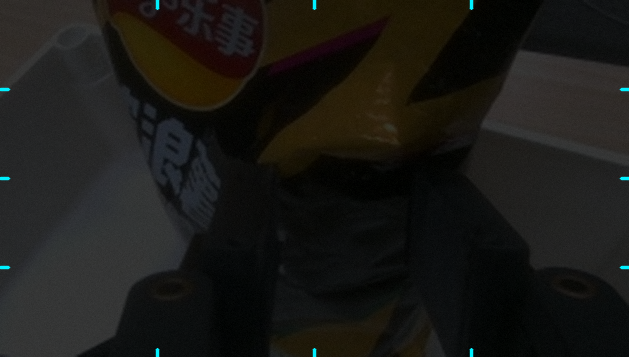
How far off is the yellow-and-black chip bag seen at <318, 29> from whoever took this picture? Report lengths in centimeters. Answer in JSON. {"answer_cm": 8.4}
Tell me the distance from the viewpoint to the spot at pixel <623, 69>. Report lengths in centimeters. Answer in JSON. {"answer_cm": 30.7}
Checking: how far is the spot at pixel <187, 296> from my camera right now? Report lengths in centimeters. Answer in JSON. {"answer_cm": 6.6}
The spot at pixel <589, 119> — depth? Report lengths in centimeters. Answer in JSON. {"answer_cm": 28.9}
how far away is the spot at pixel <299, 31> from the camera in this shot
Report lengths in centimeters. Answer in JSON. {"answer_cm": 8.7}
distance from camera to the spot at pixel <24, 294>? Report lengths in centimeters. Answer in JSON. {"answer_cm": 25.8}
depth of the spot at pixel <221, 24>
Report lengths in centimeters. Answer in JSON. {"answer_cm": 9.8}
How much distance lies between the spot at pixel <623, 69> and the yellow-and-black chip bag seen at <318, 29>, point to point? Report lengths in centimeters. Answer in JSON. {"answer_cm": 29.0}
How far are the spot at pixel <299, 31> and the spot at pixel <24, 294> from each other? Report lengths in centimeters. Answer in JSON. {"answer_cm": 24.0}
